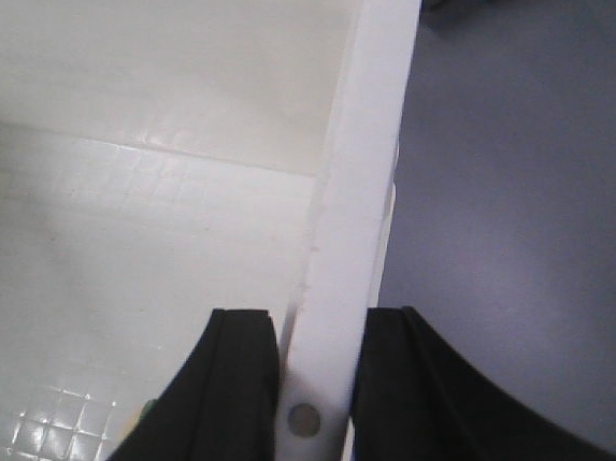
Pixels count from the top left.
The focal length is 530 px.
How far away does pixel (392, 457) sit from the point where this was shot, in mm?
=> 75mm
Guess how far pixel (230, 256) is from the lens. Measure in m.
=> 0.347m
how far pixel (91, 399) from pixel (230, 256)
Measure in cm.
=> 11.9cm
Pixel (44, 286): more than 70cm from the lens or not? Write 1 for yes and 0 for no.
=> 0
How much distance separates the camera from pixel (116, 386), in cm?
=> 33.2cm
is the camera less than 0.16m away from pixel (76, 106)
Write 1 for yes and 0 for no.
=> 0
